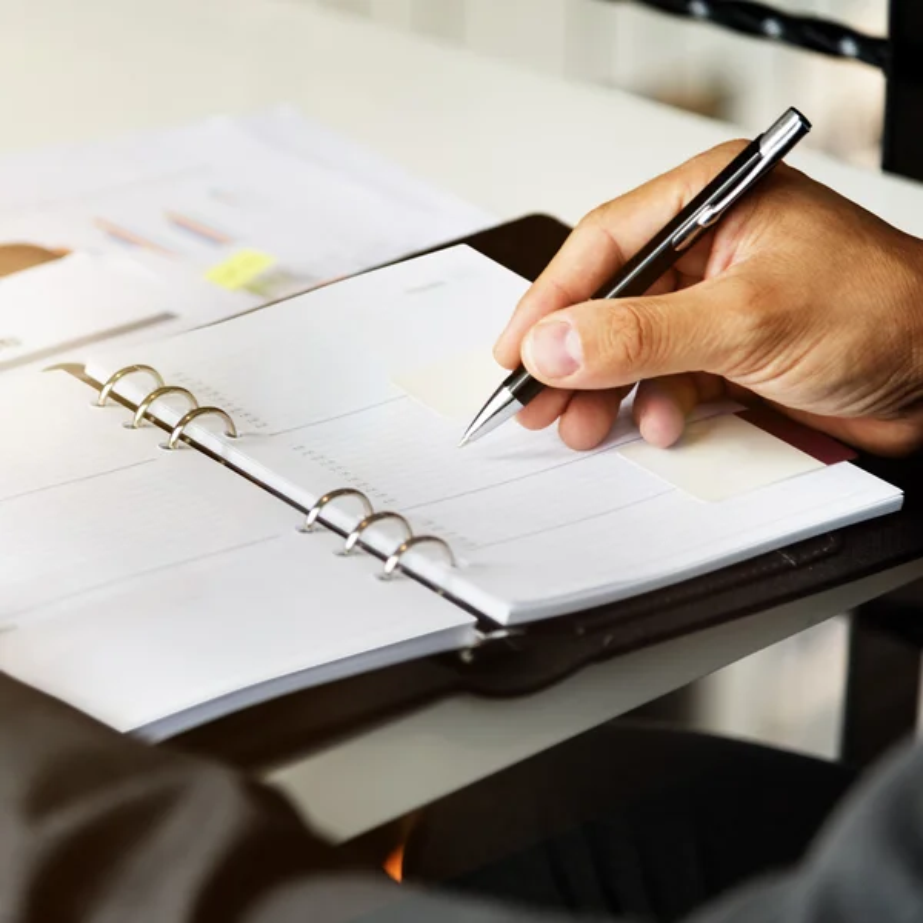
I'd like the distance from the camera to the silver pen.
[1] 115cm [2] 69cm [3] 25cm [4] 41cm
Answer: 2
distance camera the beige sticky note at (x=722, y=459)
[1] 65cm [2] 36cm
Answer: 1
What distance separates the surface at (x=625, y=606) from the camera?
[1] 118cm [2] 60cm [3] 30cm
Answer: 2
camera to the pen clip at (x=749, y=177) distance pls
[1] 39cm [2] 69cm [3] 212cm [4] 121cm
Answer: 2
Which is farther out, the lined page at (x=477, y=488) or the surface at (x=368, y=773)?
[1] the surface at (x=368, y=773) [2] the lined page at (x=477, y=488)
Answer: 2
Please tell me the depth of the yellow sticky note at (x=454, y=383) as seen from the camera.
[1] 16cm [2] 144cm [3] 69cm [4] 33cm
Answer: 3
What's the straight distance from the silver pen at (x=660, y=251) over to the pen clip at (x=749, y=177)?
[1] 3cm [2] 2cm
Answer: 1
